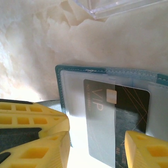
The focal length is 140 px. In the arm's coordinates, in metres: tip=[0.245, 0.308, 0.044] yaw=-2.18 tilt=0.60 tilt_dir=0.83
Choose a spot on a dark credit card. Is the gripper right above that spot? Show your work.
Dark credit card: pixel (124, 105)
Going straight down, the gripper lands at: (116, 117)
Offset right in the picture ≈ 0.007 m
Offset up in the picture ≈ 0.013 m
Picture right, in the arm's axes = (cos(yaw), sin(yaw)) = (cos(-2.18), sin(-2.18)) = (-0.572, -0.820)
Picture up, in the arm's axes = (-sin(yaw), cos(yaw)) = (0.820, -0.572)
Move = offset right × picture right + offset up × picture up = 0.007 × (-0.572, -0.820) + 0.013 × (0.820, -0.572) = (0.007, -0.013) m
New position = tip + move = (0.245, 0.308) + (0.007, -0.013) = (0.252, 0.295) m
Distance to move = √(0.007² + (-0.013)²) = 0.015 m
Lined up (within 0.02 m)? 0.015 < 0.02, so yes
